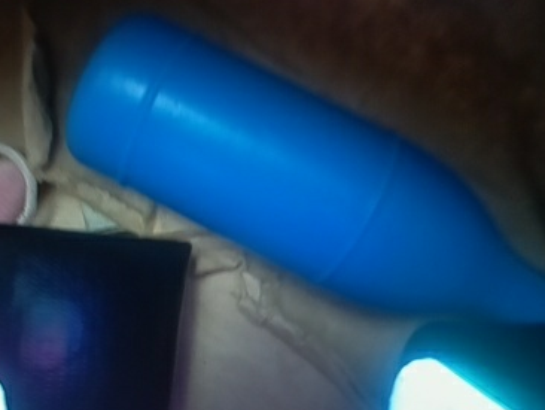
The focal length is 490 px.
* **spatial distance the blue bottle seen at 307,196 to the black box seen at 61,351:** 1.9in
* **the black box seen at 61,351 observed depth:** 2.9in
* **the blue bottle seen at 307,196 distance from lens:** 3.3in
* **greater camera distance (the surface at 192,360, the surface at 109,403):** the surface at 192,360
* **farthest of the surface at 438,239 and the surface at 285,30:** the surface at 285,30
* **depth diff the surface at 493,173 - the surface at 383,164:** 1.1in
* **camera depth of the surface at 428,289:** 3.6in
